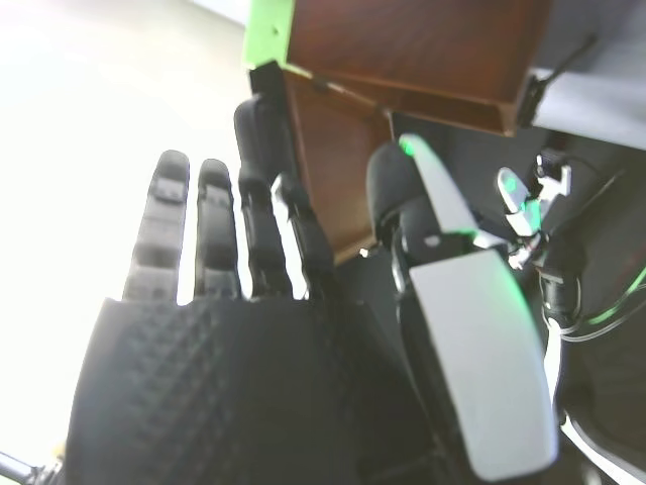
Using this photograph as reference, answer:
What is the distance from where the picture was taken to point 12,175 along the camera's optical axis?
295 millimetres

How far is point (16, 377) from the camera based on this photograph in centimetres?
36.2

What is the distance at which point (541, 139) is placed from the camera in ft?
2.201

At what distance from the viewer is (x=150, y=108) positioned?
13.90 inches

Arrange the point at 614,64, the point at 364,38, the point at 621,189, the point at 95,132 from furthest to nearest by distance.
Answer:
the point at 621,189
the point at 95,132
the point at 614,64
the point at 364,38

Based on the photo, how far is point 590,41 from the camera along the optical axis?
0.659 ft

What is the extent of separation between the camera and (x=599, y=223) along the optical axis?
680 mm

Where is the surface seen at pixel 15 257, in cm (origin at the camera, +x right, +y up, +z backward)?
(-32.8, 0.4, -32.3)

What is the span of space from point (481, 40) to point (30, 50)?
1.184 ft

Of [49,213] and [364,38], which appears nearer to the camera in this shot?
[364,38]

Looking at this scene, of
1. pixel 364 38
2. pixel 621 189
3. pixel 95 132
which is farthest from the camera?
pixel 621 189

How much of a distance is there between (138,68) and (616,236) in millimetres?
883

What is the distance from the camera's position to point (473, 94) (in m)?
0.146

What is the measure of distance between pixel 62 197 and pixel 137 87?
14.4 centimetres

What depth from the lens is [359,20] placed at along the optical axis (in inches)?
6.15

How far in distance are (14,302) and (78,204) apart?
0.422 ft

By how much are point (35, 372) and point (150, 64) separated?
0.389m

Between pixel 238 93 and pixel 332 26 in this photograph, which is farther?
pixel 238 93

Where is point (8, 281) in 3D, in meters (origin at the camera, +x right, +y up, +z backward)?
(-0.340, -0.022, -0.326)

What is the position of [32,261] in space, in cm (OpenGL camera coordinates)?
(-31.9, -0.1, -33.5)

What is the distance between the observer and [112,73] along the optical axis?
0.311 meters

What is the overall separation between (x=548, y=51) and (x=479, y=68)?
15.6 cm

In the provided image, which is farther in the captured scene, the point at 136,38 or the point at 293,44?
the point at 136,38
